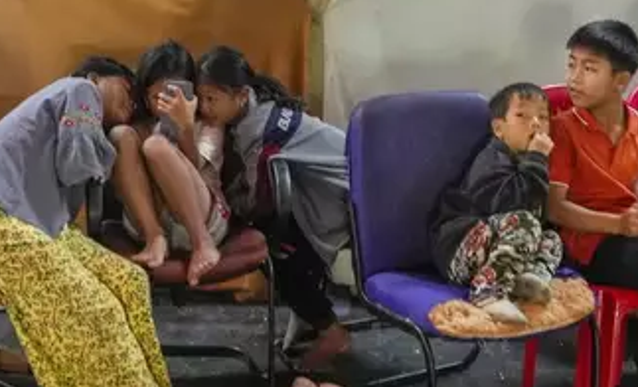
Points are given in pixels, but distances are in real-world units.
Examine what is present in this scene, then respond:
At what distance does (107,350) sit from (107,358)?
0.7 inches

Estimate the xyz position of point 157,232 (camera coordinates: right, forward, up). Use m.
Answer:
(-0.42, 2.91, -0.10)

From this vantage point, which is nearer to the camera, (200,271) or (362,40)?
(200,271)

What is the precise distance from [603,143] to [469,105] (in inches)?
14.3

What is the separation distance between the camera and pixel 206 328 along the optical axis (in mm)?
3663

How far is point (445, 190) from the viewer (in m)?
2.83

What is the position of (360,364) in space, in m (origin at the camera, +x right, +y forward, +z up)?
(0.13, 3.38, -0.52)

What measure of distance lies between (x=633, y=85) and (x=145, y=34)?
164 centimetres

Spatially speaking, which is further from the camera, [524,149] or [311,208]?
[311,208]

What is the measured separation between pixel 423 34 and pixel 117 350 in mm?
1586

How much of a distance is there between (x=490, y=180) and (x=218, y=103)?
0.87 metres

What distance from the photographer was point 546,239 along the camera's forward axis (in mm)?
2723

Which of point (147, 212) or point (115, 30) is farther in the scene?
point (115, 30)

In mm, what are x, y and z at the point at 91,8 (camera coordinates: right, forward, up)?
(-754, 3667, 613)

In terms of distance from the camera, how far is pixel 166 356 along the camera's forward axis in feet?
11.0

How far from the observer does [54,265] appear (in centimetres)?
263

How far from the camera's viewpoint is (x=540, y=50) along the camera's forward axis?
364 cm

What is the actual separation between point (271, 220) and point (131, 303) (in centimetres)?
58

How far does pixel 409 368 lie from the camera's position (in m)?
3.37

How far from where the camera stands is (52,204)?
9.20 ft

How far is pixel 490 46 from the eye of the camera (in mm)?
3650
